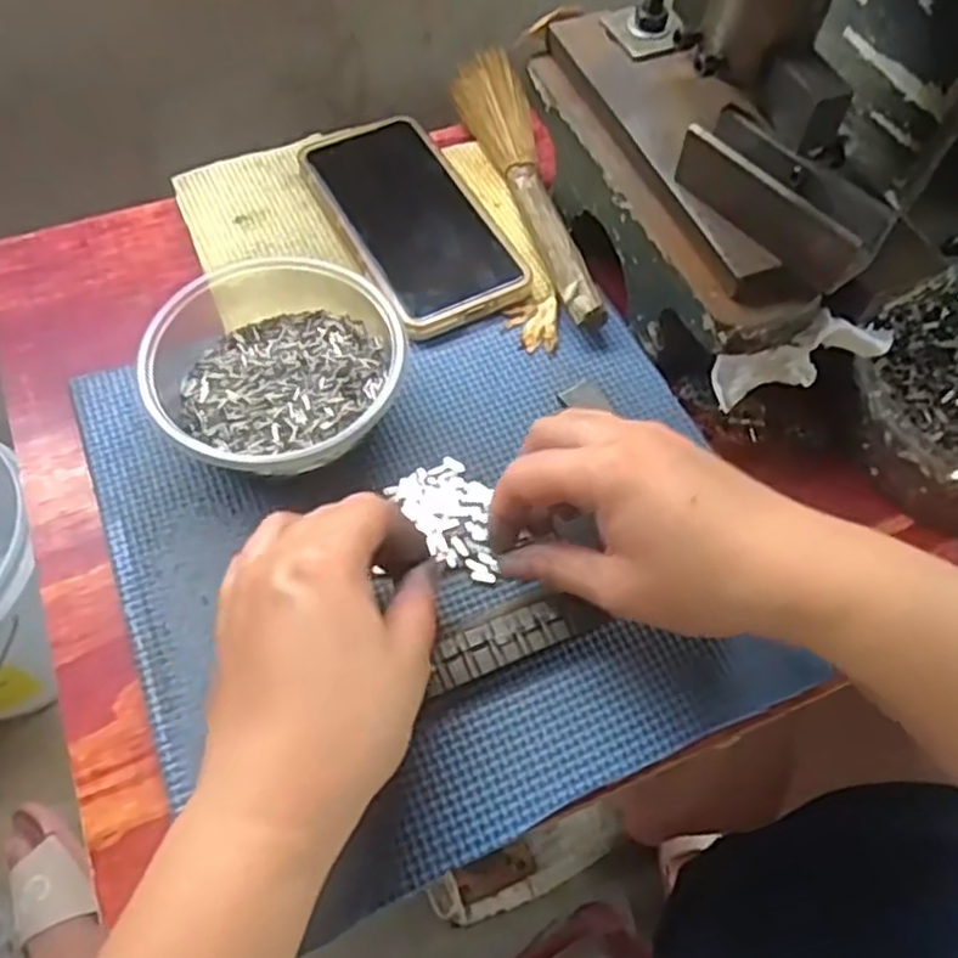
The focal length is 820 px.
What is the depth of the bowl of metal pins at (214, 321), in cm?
38.1
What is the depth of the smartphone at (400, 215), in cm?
45.7
